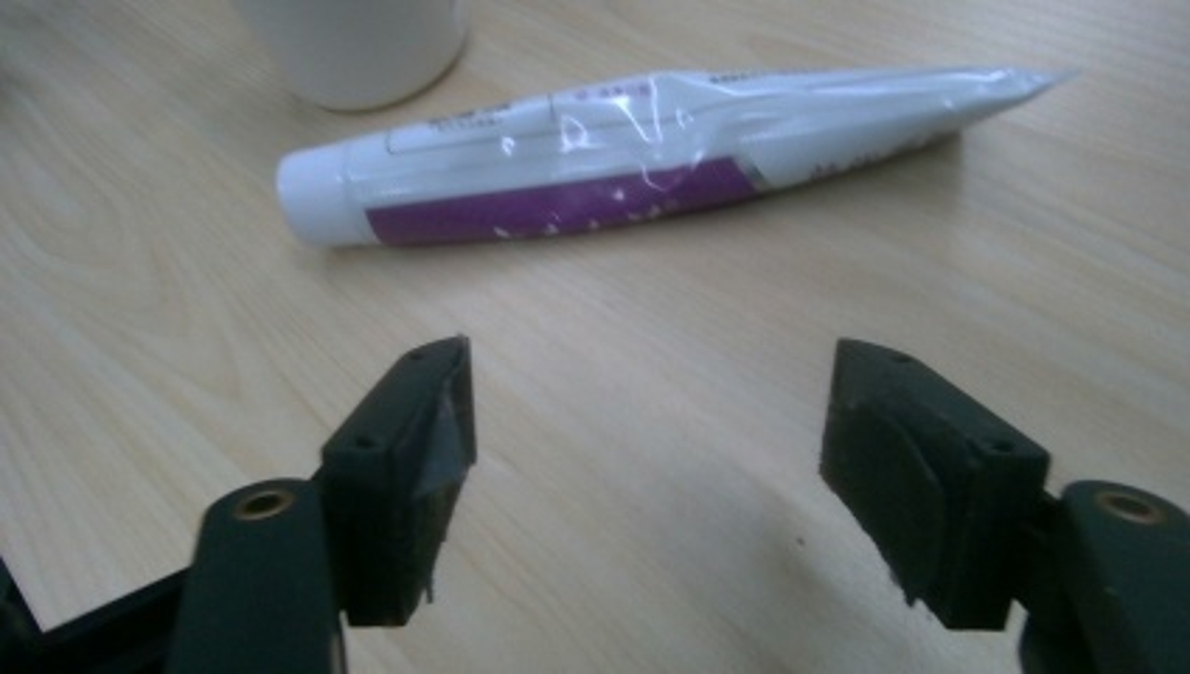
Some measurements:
If I nudge the cup closer to the white toothpaste tube, which way does it travel in the photo, right or left?
A. left
B. right

B.

Would a gripper entering from the left border of the photo reach the cup sooner than one entering from the right border?
A. no
B. yes

B.

